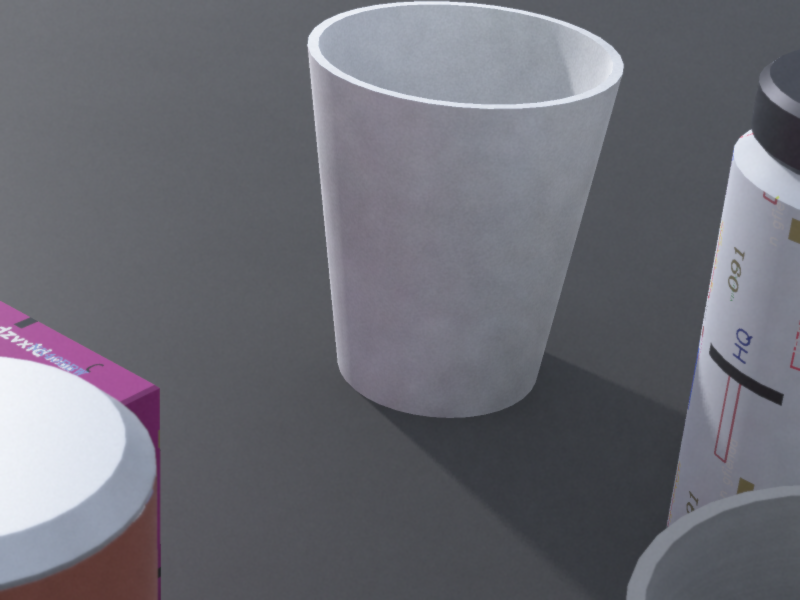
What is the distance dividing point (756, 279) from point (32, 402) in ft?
0.613

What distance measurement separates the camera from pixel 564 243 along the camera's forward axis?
1.504 ft

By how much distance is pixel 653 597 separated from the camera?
0.265 meters

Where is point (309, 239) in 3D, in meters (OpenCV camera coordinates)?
(-0.033, -0.022, 0.576)

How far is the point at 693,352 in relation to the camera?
52.1cm

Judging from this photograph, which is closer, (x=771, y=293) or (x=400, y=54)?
(x=771, y=293)

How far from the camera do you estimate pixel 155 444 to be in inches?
13.41

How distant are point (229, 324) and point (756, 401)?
207mm

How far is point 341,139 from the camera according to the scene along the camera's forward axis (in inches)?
17.28

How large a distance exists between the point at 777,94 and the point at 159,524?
0.540ft

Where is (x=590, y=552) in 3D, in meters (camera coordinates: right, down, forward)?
(0.050, 0.067, 0.421)

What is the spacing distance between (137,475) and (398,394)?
26.5 cm

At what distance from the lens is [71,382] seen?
8.87 inches

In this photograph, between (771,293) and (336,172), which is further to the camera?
(336,172)

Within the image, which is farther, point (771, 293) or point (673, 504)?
point (673, 504)

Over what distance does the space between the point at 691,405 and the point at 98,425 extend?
0.207m

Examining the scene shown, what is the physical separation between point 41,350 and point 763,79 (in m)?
0.170

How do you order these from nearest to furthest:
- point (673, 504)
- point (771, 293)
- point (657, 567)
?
1. point (657, 567)
2. point (771, 293)
3. point (673, 504)

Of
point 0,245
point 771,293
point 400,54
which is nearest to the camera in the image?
point 771,293

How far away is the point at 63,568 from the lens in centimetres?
19.6

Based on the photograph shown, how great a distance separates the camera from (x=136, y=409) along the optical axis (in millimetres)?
332

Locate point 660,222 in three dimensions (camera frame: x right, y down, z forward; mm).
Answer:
(100, -30, 609)

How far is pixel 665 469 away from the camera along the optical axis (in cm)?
45.8
